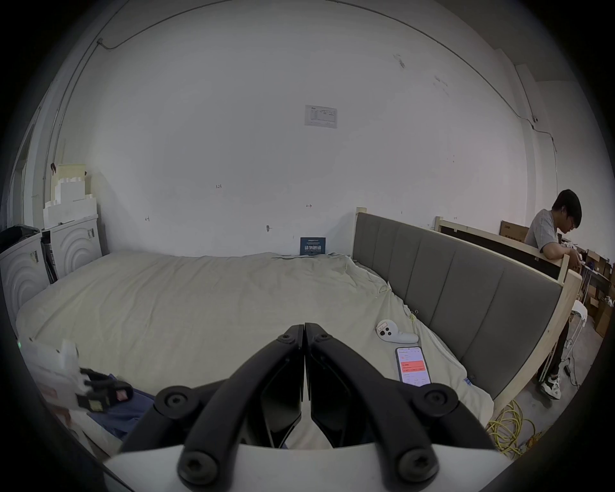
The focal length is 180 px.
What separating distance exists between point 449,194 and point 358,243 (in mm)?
1141

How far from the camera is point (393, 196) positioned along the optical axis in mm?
1258

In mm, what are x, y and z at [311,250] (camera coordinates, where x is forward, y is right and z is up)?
(1279, 24, -24)

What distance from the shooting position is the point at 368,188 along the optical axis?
121.8cm

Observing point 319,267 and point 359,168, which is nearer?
point 319,267

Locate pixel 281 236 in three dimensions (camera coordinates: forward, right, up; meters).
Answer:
(1.226, -0.179, 0.066)

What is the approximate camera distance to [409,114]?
107.9cm

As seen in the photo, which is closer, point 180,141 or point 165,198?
point 180,141

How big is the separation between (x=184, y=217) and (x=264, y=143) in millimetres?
746

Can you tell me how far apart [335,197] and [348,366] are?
48.02 inches

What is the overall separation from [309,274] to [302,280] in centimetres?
7.3

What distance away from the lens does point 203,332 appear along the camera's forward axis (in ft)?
1.480

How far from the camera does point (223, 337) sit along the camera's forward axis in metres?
0.453

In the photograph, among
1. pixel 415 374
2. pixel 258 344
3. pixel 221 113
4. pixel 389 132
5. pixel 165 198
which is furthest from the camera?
pixel 389 132

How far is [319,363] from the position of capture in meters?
0.074

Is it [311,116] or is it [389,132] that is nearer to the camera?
[311,116]

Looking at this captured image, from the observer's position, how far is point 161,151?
0.922 meters

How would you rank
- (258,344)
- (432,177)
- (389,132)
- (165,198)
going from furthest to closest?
(432,177), (389,132), (165,198), (258,344)

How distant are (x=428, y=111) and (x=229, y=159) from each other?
1.698m

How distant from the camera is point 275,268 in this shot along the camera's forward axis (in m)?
0.964

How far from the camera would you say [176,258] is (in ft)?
3.343

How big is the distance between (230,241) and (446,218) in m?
1.856

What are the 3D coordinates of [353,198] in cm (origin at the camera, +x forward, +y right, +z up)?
(122.4, 32.2, 33.6)
